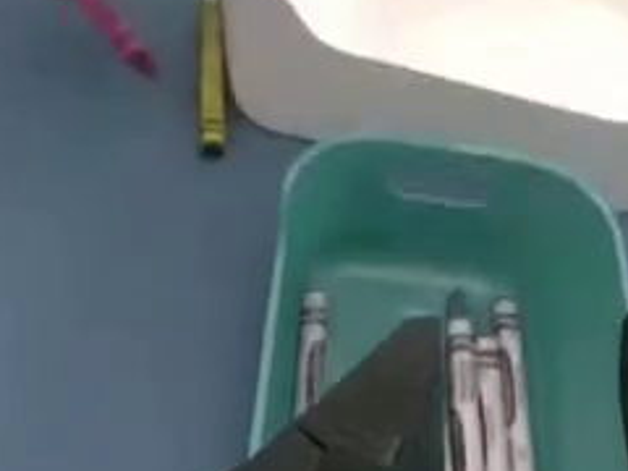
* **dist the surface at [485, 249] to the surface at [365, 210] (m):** 0.05
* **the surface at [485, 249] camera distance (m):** 0.29
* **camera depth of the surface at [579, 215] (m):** 0.26
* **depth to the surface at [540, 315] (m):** 0.28
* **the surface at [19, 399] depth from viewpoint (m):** 0.27
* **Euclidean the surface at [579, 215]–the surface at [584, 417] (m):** 0.06
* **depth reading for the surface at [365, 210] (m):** 0.28
